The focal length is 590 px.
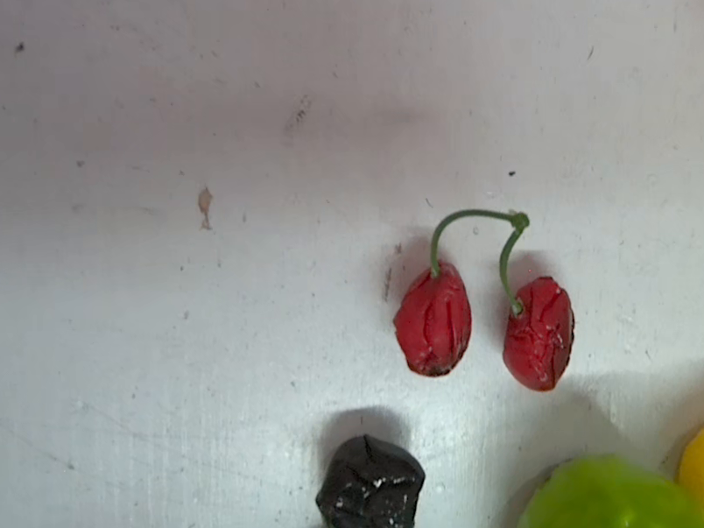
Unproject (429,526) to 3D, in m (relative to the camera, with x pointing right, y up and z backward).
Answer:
(0.029, -0.086, -0.208)

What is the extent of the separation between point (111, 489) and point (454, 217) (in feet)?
0.412

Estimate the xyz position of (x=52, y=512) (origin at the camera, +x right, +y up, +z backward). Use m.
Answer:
(-0.081, -0.066, -0.198)

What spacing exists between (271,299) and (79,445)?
64mm

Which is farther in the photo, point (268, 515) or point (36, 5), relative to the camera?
point (268, 515)

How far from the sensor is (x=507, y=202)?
0.189 m

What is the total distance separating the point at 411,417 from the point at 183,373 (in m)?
0.071

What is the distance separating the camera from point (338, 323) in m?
0.193

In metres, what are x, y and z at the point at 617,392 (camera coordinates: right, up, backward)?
(0.099, -0.045, -0.204)

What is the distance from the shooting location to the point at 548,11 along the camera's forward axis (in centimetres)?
17.9

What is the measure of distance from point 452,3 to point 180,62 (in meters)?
0.079

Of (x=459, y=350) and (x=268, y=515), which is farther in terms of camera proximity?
(x=268, y=515)

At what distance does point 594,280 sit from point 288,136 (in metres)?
0.112

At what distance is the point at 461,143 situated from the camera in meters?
0.185

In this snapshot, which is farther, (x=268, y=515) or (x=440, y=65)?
(x=268, y=515)

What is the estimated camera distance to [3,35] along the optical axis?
17.6 centimetres

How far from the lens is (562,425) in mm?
205

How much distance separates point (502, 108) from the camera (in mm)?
184

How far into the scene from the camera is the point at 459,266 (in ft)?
0.631

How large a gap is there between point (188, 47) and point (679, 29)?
156 mm

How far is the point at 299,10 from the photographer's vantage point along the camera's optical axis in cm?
17.7
